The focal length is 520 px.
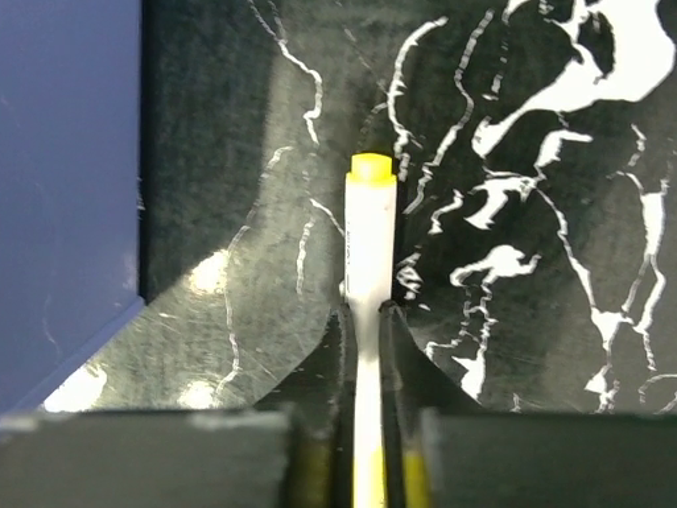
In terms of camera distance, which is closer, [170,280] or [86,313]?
[86,313]

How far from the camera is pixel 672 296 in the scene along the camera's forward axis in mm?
132

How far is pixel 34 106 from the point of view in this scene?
10.3 centimetres

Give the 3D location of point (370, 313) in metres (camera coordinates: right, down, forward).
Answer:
(0.009, 0.016, 0.143)

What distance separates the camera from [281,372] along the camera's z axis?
6.64 inches

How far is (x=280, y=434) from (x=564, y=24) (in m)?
0.11

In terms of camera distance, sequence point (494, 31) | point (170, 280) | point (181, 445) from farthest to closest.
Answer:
point (170, 280) → point (494, 31) → point (181, 445)

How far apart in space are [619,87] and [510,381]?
0.285 ft

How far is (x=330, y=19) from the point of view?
0.413 ft

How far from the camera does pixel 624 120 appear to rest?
119 mm

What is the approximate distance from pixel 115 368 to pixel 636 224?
0.17 meters

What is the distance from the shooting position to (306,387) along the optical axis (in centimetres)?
9.0

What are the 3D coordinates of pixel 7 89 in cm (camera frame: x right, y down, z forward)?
(-5.9, -2.9, 9.6)

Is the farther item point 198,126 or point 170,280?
point 170,280

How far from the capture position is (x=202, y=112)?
0.14m

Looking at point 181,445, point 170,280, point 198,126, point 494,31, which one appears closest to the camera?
point 181,445

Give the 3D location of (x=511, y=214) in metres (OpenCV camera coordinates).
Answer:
(0.046, -0.010, 0.134)

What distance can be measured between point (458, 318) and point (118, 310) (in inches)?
3.88

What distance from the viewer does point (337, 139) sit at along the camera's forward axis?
0.14 meters

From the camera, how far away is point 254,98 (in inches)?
5.41

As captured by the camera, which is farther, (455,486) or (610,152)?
(610,152)

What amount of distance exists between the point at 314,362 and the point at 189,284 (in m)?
0.07

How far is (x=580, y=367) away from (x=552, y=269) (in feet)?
0.11
